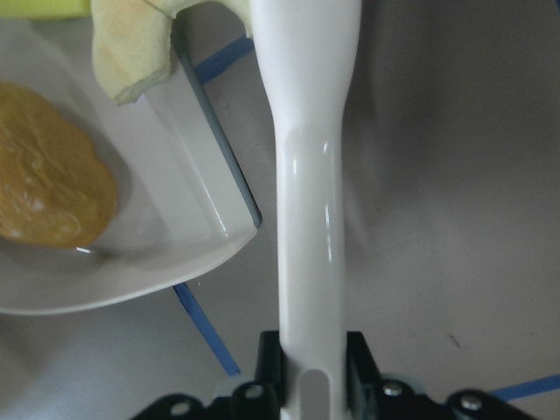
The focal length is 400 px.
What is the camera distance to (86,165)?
20.5 cm

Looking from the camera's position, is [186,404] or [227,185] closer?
[186,404]

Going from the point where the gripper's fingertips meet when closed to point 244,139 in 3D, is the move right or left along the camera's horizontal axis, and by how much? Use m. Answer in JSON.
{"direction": "left", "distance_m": 0.032}

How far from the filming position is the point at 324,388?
0.447 ft

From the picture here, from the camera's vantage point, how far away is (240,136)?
211mm

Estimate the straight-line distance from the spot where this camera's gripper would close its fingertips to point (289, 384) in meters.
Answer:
0.024

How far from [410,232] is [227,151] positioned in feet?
0.344

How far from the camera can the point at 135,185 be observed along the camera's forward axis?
9.12 inches

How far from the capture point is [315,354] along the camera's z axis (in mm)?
137

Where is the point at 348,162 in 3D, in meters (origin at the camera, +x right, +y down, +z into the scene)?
(0.032, -0.023, 0.205)

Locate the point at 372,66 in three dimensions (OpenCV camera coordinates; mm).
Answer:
(40, -66, 187)

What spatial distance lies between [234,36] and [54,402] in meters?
0.300

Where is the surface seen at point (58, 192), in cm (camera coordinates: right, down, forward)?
(-10.7, -0.7, 19.0)

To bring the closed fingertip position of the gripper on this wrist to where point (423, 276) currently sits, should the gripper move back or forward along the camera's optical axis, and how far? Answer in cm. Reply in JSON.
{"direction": "forward", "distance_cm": 5.8}

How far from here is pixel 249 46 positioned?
0.641 ft

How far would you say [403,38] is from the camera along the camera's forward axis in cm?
18.1

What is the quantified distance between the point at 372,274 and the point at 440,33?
124mm

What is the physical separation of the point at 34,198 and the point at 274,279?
0.421ft

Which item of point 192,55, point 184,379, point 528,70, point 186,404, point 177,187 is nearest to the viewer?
point 186,404

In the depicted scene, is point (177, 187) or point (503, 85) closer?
point (503, 85)

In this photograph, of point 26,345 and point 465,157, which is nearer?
point 465,157

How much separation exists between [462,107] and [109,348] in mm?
264

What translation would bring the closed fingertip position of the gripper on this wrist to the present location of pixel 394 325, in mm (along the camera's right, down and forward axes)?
(51, 8, 71)

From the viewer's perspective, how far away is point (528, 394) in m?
0.228

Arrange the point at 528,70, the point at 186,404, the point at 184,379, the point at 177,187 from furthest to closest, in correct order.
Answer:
the point at 184,379
the point at 177,187
the point at 528,70
the point at 186,404

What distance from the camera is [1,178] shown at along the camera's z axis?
0.582 feet

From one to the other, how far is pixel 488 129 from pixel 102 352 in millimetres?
276
